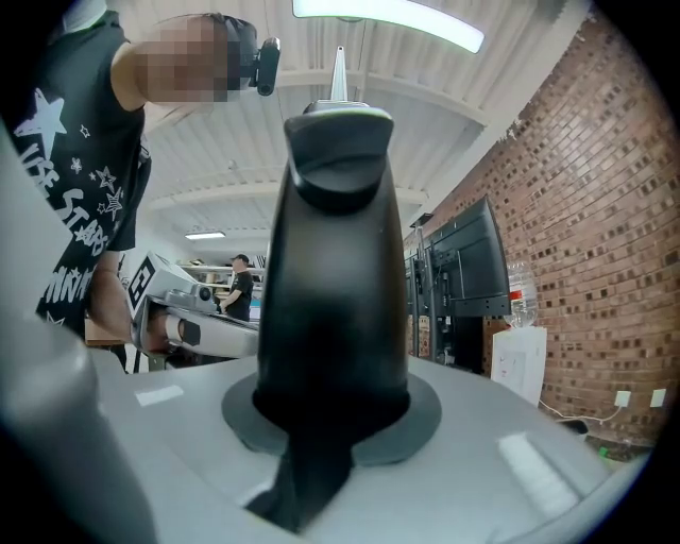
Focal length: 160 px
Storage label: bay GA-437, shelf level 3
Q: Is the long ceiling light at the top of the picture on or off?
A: On
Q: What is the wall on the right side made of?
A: Brick
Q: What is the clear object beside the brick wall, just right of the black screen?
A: It is a large clear plastic bottle.
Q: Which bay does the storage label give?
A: GA-437
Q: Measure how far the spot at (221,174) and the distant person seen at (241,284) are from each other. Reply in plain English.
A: Around 148 centimetres.
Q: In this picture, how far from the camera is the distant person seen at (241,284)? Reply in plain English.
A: Estimated at 162 centimetres.
